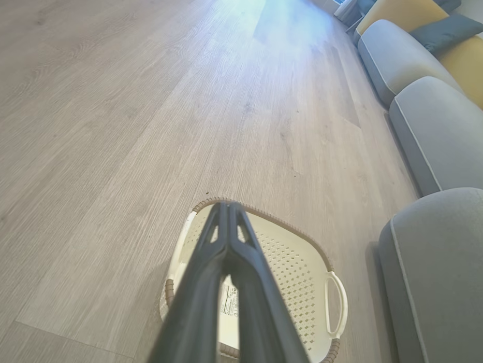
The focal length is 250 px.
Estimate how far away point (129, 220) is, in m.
0.526
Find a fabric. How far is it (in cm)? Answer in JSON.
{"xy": [477, 288], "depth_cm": 48.2}
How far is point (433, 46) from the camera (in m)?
2.120
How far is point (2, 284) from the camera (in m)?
0.378
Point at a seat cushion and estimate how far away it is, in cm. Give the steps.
Position in the image: (398, 61)
Opposite edges: (376, 91), (425, 49)
Span in pixels = √((425 − 376)² + (91 − 49)²) = 65 px
Real span ≈ 48.1 cm
Depth = focal length × real span / span in pixels = 250 × 48.1 / 65 = 185.0 cm
